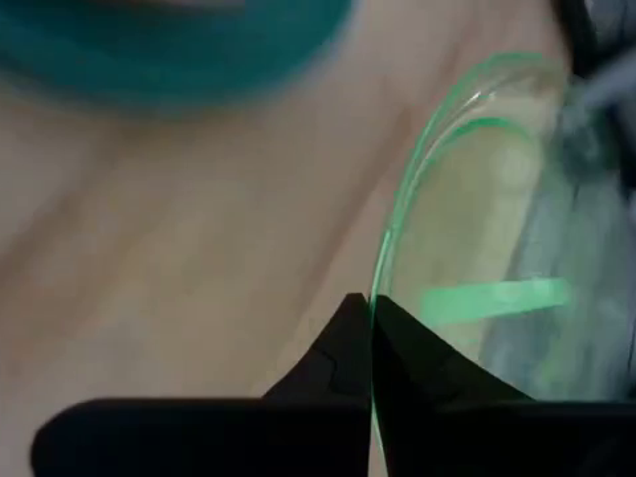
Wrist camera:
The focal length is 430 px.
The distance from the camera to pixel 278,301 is 23.8 cm.
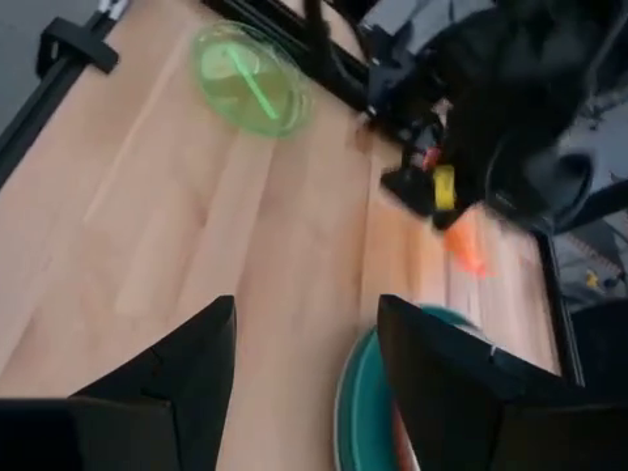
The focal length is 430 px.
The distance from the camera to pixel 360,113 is 59.6 cm.
